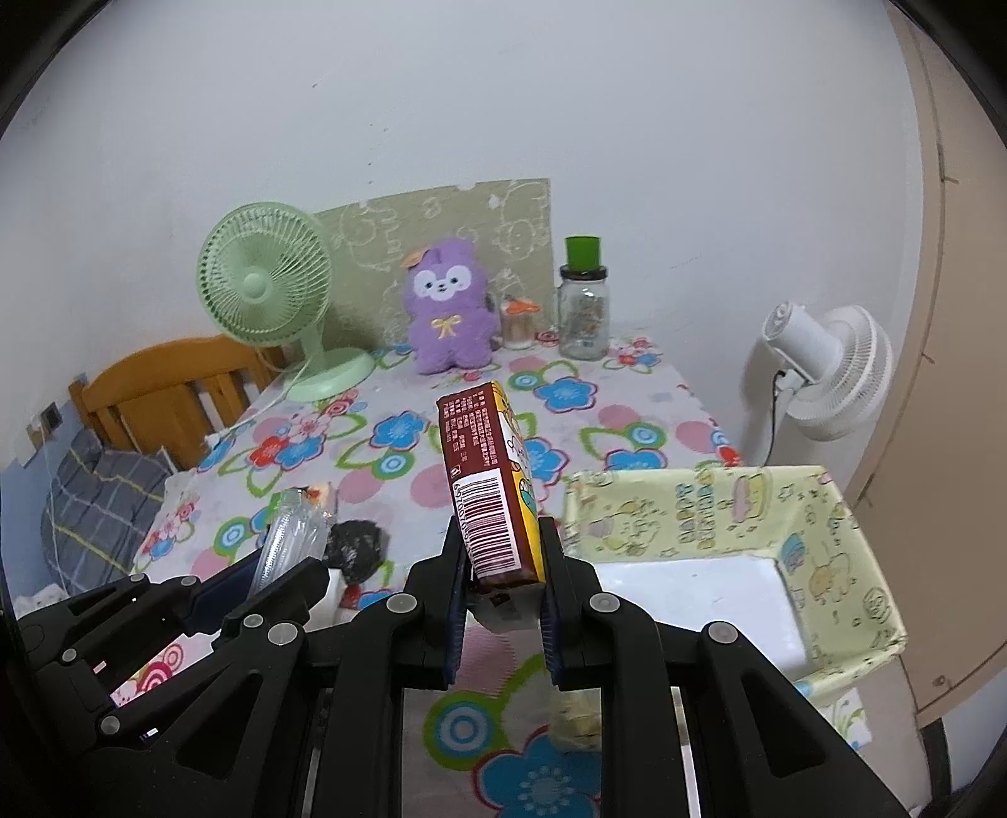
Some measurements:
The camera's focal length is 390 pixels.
Does the barcode lie farther from the camera than the yellow cartoon-print fabric box @ <792, 515>, or closer to it? Format: JSON -> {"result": "closer"}
The yellow cartoon-print fabric box @ <792, 515> stays put; if you carried the barcode there, would you move it right or left across the image? Format: JSON -> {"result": "right"}
The yellow cartoon-print fabric box @ <792, 515> is the destination. Which way should the barcoded carton @ <480, 441> be pushed: left or right? Format: JSON -> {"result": "right"}
Would the barcode be too wide for fingers opened to 0.03 m? Format: JSON -> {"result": false}
Toward the yellow cartoon-print fabric box @ <792, 515>: does the barcoded carton @ <480, 441> go closer to the camera or farther from the camera? Format: JSON -> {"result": "farther"}
